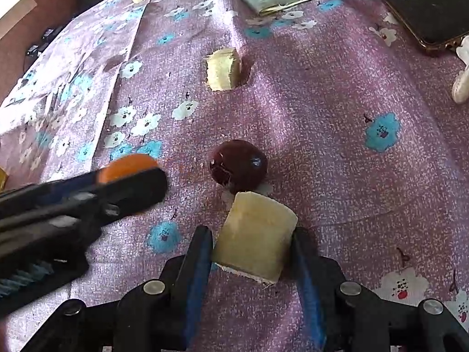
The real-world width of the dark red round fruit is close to 29 mm.
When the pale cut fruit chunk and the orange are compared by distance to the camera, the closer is the pale cut fruit chunk.
